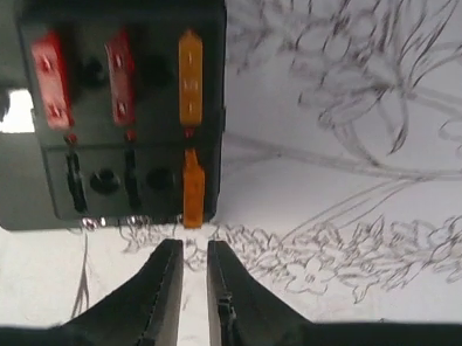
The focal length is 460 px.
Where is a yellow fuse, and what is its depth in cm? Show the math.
Pixel: (191, 45)
Edges: (190, 30), (190, 125)
Apparent size = 125 - 30 = 95 px
True size ≈ 2.2 cm
Distance = focal length × true size / apparent size = 460 × 2.2 / 95 = 10.7 cm
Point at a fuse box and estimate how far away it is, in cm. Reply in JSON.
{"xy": [87, 39], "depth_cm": 10.2}
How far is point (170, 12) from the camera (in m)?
0.101
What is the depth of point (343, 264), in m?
0.178
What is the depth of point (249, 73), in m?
0.131
